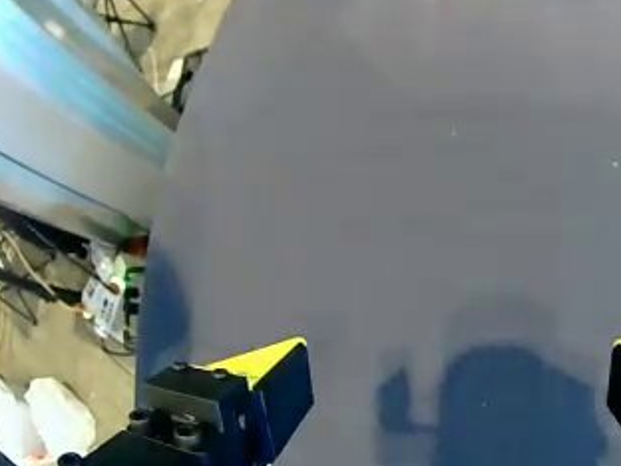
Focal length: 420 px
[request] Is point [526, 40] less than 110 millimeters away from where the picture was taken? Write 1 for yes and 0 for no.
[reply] 0
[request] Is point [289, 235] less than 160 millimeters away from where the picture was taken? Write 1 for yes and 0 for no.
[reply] 0
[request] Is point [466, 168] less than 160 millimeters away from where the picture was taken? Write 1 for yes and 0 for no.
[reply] 0
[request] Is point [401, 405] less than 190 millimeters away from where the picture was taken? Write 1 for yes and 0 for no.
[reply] 0
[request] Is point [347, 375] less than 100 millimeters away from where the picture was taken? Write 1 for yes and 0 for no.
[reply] 0
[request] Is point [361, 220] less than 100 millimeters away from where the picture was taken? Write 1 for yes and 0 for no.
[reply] 0
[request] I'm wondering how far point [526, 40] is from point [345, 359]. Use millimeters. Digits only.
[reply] 258
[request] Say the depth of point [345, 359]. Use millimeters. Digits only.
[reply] 258
